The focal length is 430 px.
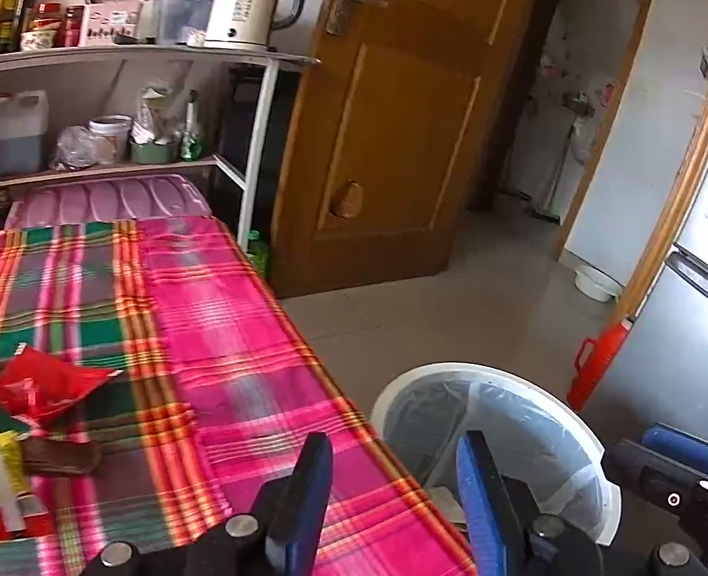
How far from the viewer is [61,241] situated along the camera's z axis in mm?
390

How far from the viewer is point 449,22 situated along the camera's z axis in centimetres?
112.5

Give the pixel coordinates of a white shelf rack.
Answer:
(84, 61)

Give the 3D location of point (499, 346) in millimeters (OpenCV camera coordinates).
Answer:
(497, 197, 1407)

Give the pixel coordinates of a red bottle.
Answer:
(598,362)

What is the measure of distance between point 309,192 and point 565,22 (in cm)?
287.6

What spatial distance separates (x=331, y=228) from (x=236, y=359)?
3.441 feet

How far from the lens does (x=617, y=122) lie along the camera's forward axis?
199.4cm

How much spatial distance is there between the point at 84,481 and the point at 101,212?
0.905m

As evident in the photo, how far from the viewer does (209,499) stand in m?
0.197

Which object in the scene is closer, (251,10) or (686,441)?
(686,441)

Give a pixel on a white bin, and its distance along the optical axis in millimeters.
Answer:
[574, 439], 377 millimeters

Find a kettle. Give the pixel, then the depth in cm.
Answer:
(252, 2), 75.4 cm

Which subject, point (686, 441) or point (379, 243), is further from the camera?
point (379, 243)

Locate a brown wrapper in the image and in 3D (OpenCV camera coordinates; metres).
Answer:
[60,457], at (-0.166, 0.087, 0.184)

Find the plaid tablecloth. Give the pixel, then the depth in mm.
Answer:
(259, 341), 325 mm

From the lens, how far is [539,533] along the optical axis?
2.62 inches

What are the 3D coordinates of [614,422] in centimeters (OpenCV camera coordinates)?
(48.3, 24.2, 66.5)

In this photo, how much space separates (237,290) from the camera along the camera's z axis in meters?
0.380

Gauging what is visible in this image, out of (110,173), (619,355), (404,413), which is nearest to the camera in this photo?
(404,413)

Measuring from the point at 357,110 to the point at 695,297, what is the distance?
37.76 inches

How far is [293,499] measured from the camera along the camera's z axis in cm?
8.3

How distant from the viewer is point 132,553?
0.205 ft
